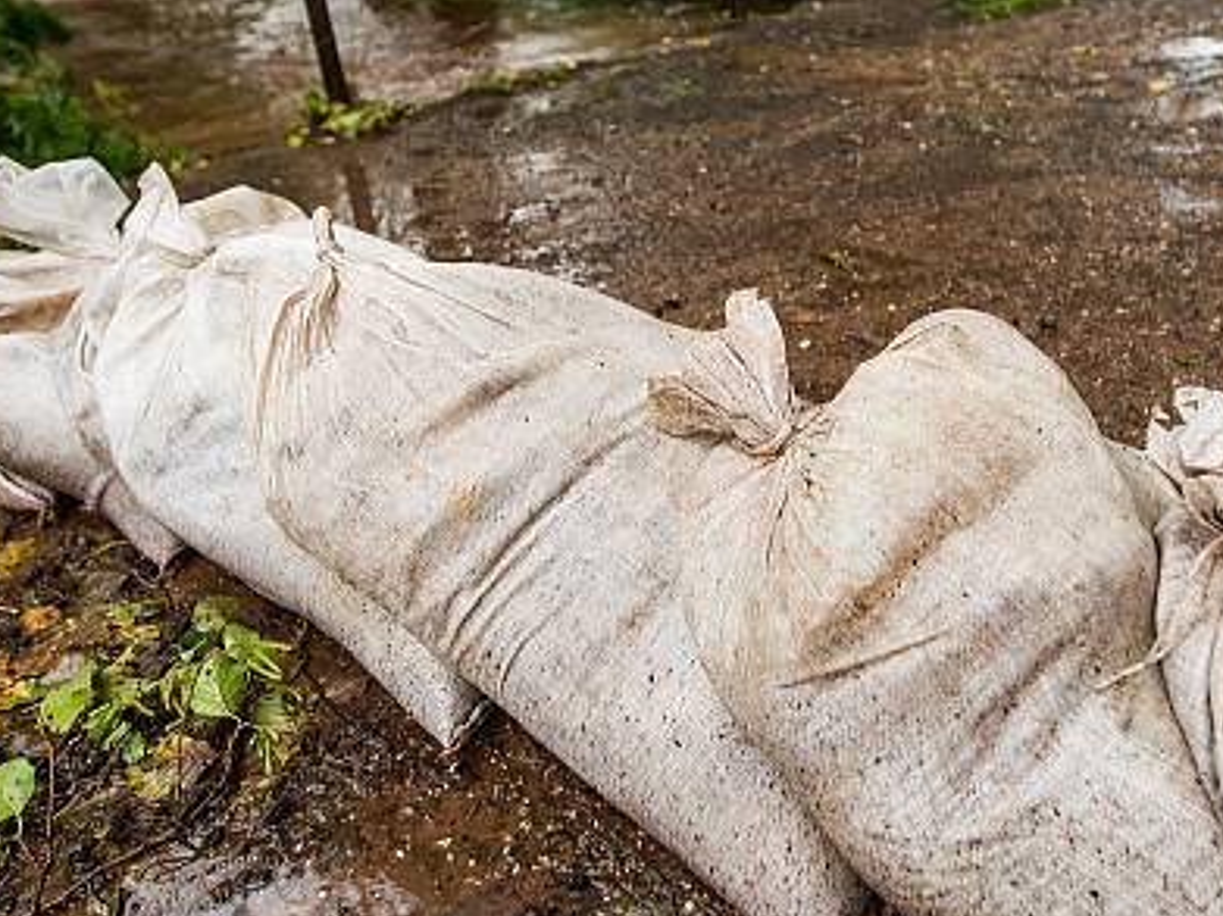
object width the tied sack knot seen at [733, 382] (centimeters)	9.1
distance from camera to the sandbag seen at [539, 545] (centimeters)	78.3
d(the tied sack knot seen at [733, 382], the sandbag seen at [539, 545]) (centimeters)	15.8
